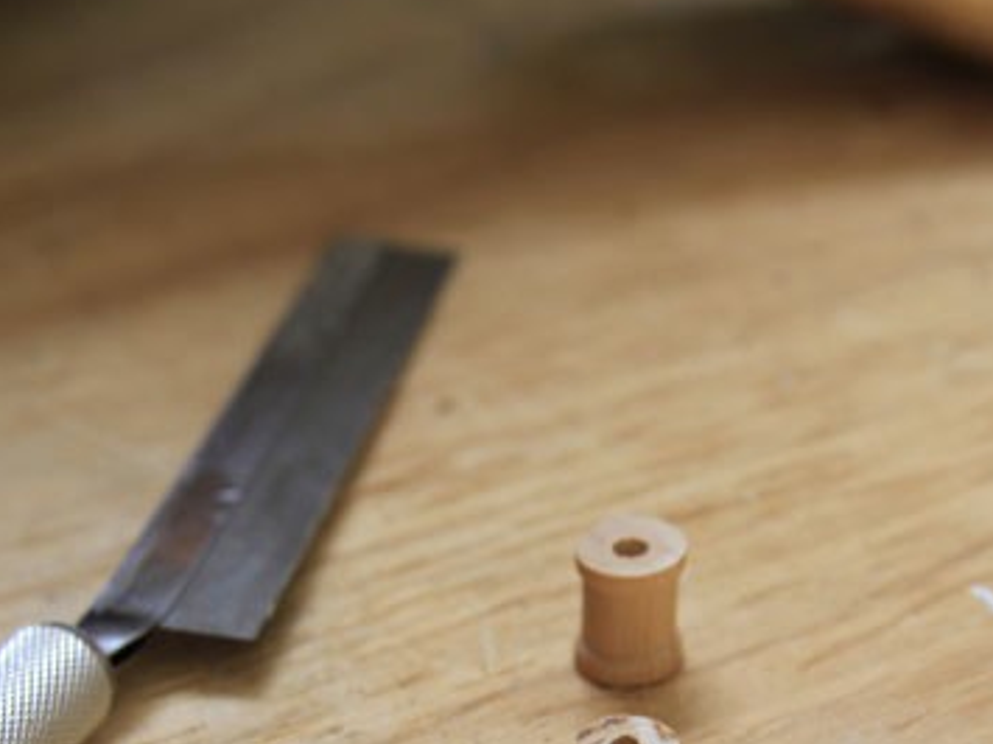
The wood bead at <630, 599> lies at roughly thirty-four centimetres from the camera.
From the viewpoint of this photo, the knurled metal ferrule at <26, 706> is thirty-three centimetres away.
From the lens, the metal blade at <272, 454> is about thirty-eight centimetres away.
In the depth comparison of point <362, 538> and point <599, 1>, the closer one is point <362, 538>.
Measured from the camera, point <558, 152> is forty-six centimetres away.
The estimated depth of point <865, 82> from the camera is forty-eight centimetres.
